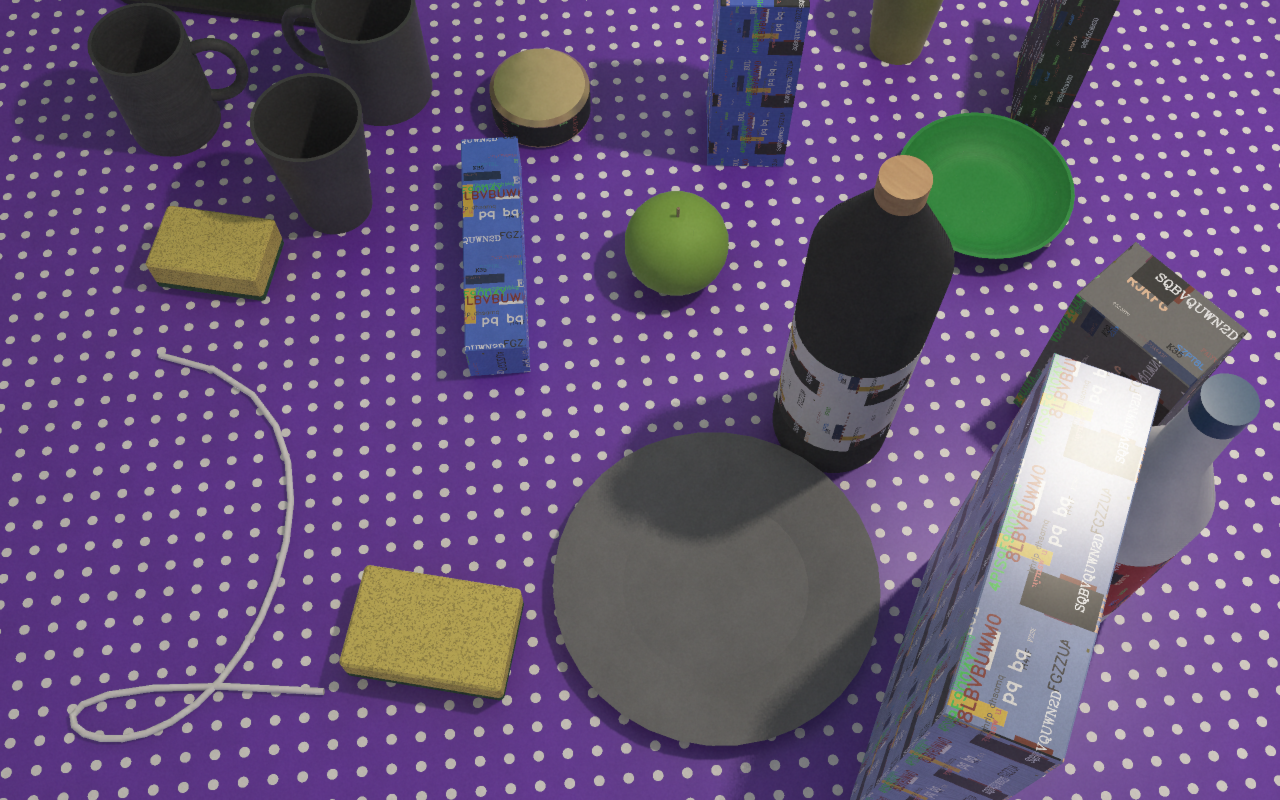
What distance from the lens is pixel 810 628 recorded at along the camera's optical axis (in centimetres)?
91.6

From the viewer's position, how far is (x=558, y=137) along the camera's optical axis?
109.7 cm

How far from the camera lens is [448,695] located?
35.44 inches

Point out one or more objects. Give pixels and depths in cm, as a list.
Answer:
- can (540, 97): 108.9 cm

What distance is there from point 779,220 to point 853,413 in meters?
0.251

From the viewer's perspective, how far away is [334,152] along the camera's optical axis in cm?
96.5

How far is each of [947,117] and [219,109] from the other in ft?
2.043

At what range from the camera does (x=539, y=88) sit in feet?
3.587

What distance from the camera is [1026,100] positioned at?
1071mm

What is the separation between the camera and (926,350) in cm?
102.3

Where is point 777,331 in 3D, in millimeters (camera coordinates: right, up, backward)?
(109, 54, -1030)

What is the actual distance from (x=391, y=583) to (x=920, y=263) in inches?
16.68

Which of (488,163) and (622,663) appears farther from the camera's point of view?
(488,163)

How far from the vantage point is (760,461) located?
96.6cm

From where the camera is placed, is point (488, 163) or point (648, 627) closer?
point (648, 627)

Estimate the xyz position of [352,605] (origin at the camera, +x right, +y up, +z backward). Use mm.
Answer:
(-205, -147, -928)

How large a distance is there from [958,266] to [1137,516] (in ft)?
1.179

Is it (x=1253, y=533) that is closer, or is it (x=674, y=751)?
(x=674, y=751)
